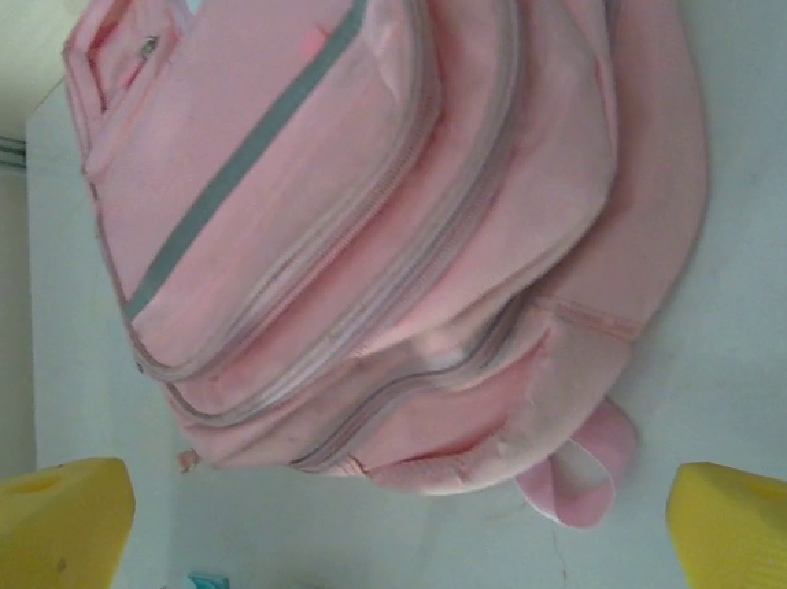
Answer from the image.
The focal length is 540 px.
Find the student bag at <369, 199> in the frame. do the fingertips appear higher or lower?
lower

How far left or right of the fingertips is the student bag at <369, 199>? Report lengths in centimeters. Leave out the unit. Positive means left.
+1.1

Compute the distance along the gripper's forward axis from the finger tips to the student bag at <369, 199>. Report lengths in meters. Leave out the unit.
0.116

